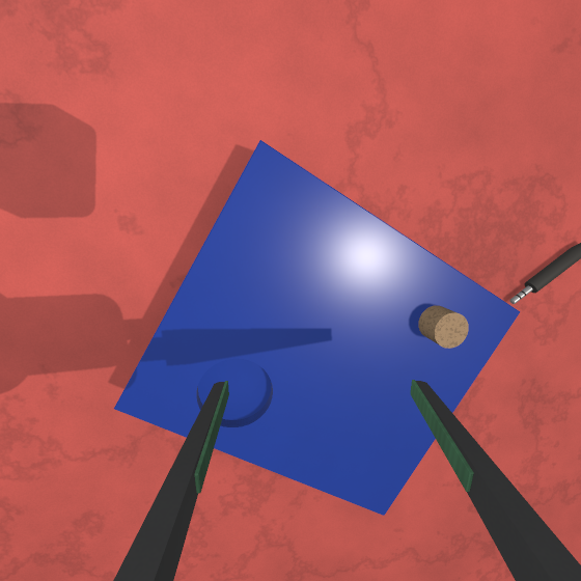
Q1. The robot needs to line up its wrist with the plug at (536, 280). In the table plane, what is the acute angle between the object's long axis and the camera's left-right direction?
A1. 37°

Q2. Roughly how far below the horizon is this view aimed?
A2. 75°

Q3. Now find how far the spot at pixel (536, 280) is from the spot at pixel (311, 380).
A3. 6 inches

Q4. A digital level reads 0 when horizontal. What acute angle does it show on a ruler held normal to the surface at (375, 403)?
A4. 90°

